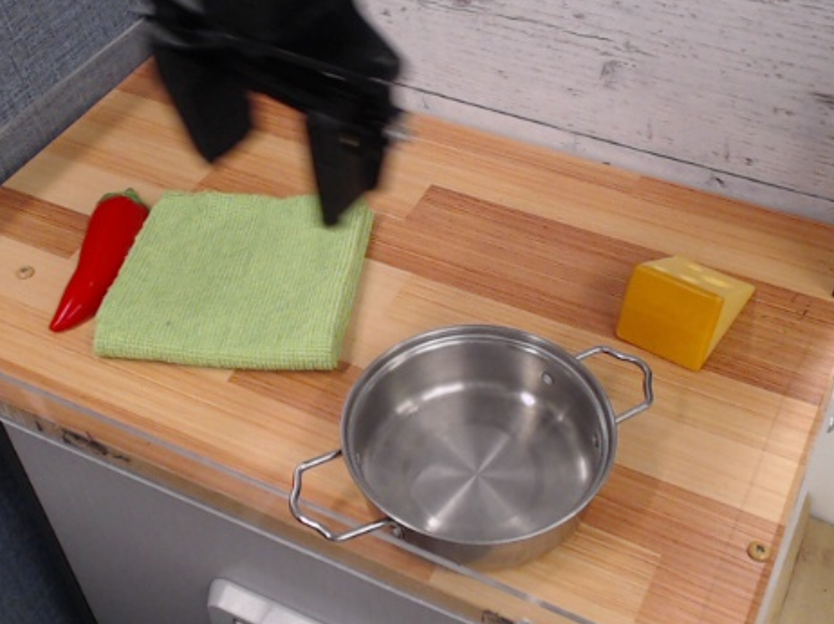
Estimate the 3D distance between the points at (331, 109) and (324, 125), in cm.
0.5
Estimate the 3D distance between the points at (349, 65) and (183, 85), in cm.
7.4
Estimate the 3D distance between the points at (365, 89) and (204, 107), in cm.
7.5
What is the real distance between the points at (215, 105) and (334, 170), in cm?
6.6
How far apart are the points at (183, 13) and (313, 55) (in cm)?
6.0
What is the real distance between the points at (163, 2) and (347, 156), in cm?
7.9
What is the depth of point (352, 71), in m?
0.303
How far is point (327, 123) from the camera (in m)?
0.314
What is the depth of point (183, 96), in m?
0.353
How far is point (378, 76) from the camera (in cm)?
30.0
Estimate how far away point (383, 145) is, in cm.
32.1
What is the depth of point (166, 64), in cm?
34.5
